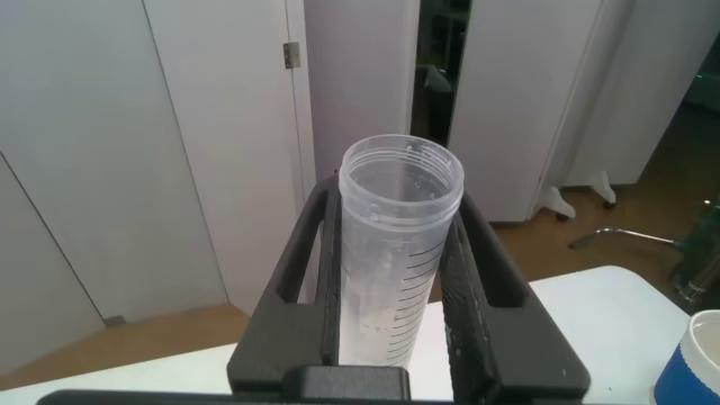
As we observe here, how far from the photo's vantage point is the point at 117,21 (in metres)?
0.776

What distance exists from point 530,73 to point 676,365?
114.5 cm

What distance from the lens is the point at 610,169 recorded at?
70.19 inches

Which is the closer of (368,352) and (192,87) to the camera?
(368,352)

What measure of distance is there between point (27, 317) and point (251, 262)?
0.668 meters

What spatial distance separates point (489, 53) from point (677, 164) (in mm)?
1745

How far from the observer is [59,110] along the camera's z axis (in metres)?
0.838

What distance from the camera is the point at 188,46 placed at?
0.770m

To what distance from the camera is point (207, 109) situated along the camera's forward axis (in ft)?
2.744

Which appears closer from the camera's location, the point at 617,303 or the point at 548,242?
the point at 617,303

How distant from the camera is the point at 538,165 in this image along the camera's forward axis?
4.692 ft

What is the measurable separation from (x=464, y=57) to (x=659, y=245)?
120.0cm

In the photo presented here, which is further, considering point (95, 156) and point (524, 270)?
point (524, 270)

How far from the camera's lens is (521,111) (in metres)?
1.302

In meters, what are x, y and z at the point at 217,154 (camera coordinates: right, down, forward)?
(-0.346, -0.128, 0.902)

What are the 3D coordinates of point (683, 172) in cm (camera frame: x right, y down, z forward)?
(184.6, -19.2, 204.3)

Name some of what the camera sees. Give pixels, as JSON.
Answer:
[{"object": "clear graduated test tube", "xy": [393, 259]}]

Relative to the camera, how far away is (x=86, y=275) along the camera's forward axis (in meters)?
1.101
